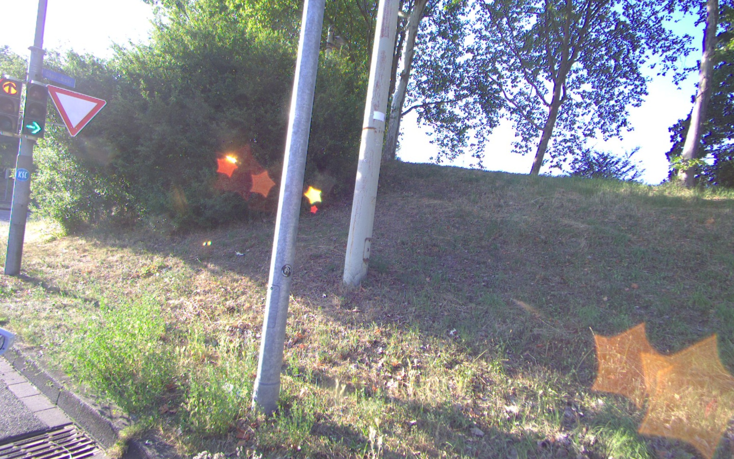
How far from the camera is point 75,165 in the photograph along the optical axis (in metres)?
9.11

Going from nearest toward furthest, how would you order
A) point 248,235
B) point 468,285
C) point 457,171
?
point 468,285
point 248,235
point 457,171

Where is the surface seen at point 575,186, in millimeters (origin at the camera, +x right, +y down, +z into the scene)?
(5690, -1410, 10349)

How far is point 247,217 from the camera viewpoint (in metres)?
9.18

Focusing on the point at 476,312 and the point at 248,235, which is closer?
the point at 476,312

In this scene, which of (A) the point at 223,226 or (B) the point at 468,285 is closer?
(B) the point at 468,285

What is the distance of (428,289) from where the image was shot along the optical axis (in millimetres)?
5422

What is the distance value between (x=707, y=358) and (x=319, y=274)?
4.74 metres

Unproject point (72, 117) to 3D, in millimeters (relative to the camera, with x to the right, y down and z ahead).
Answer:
(-5119, -2027, 6515)

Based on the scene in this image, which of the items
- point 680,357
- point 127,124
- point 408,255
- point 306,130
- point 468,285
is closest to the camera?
point 306,130

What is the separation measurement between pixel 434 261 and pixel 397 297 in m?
1.53

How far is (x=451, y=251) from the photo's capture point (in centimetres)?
688

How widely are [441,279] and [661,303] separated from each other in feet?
9.25

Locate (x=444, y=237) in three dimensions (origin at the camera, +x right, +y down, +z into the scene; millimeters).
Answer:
(1503, -43, 7477)

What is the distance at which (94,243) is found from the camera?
8.77m

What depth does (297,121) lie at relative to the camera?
2.71 m

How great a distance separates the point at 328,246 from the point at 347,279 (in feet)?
5.45

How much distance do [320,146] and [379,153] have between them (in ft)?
15.4

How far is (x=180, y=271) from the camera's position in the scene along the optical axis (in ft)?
21.8

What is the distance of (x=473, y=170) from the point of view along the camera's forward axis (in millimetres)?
12590

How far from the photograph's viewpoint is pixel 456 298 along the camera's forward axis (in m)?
5.21

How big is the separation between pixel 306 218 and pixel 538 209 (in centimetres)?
564

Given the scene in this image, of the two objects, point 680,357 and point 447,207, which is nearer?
point 680,357
